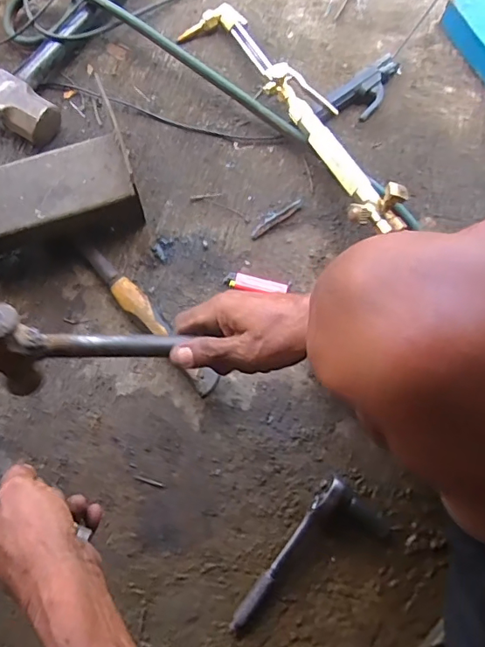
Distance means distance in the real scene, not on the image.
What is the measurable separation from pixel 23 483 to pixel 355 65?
0.699m

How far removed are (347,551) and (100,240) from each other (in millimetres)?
469

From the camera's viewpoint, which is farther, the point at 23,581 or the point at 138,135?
the point at 138,135

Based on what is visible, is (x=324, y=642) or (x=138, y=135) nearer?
(x=324, y=642)

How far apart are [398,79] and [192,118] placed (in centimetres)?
30.6

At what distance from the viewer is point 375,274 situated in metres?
0.238

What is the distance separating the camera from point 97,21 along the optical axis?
0.680 meters

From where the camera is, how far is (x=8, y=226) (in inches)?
21.15

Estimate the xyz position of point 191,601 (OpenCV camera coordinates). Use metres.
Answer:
(-0.061, 0.300, 0.589)

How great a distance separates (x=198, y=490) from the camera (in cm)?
60.7

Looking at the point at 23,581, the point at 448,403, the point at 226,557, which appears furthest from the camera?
the point at 226,557

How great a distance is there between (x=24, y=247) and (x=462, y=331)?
0.559m

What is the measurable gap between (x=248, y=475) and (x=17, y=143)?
547 millimetres

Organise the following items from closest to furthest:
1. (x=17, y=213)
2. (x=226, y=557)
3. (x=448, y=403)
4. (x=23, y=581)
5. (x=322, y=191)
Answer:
(x=448, y=403), (x=23, y=581), (x=17, y=213), (x=226, y=557), (x=322, y=191)

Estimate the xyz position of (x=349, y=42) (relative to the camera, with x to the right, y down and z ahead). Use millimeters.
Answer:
(161, -427, 721)

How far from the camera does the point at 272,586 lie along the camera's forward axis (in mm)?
586

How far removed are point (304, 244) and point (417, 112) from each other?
25.9cm

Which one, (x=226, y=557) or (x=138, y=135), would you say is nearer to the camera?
(x=226, y=557)

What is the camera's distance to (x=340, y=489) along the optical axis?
1.896 ft

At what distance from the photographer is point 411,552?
60.7 centimetres

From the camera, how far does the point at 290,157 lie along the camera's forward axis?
0.674 meters

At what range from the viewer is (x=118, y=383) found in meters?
0.618

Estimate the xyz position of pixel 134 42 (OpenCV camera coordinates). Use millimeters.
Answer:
(-167, -435, 695)
